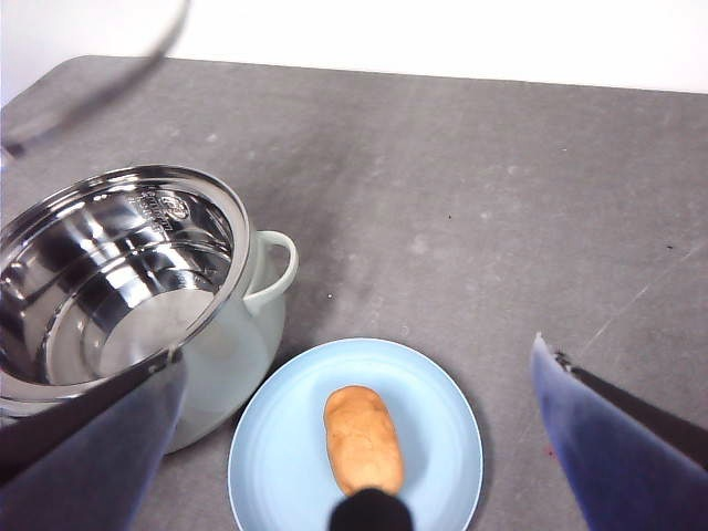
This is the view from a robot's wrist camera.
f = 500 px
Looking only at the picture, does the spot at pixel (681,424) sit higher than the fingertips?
No.
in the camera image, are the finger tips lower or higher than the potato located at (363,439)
In the camera image, the finger tips appear higher than the potato located at (363,439).
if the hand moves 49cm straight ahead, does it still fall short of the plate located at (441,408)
no
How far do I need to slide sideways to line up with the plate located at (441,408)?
6.8cm to the right, roughly.
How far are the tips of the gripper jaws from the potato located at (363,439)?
25.6cm, roughly.
